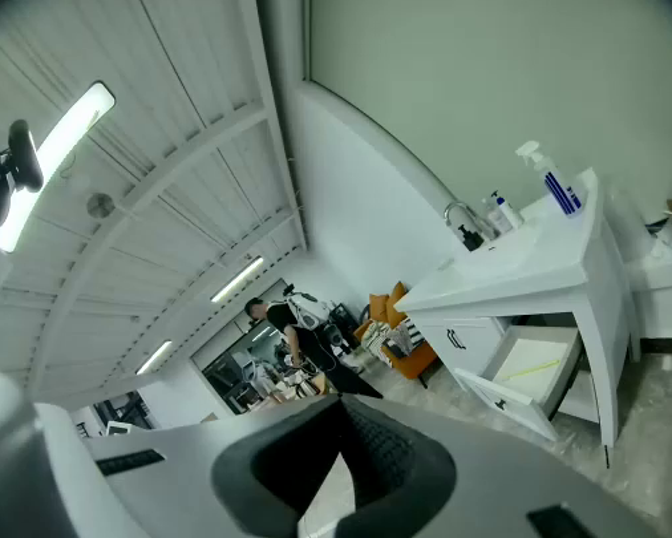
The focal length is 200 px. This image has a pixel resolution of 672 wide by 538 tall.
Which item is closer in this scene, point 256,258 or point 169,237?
point 169,237

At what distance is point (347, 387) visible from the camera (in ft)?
5.923

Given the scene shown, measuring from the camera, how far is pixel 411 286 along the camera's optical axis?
76.83 inches

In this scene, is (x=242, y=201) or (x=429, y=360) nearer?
(x=429, y=360)

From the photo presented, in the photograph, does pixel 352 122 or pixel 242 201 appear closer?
pixel 352 122

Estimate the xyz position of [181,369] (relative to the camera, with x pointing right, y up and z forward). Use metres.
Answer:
(-4.122, -2.516, 4.110)

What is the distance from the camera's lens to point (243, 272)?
3.328 m

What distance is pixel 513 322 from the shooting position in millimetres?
544

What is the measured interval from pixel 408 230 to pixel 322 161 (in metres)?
1.062

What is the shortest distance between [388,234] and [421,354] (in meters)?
1.049

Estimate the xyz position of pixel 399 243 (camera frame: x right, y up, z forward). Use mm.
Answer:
(533, 221, 1664)

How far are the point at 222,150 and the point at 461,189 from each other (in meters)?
2.121

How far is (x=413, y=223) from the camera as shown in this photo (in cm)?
135.5

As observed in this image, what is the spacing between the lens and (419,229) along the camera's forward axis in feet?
4.401

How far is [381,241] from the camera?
1.897 meters

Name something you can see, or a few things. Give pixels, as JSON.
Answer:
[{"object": "pale strip", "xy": [530, 369]}]

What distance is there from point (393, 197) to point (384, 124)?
19.54 inches

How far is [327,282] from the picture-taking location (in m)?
4.664
